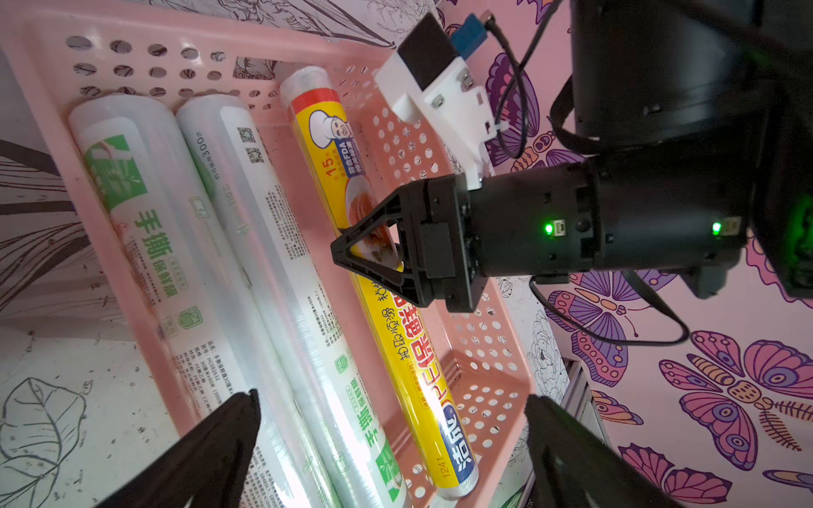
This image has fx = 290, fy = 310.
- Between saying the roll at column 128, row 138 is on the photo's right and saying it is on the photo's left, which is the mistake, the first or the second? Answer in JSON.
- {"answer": "the first"}
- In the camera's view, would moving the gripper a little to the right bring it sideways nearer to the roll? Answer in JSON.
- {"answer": "no"}
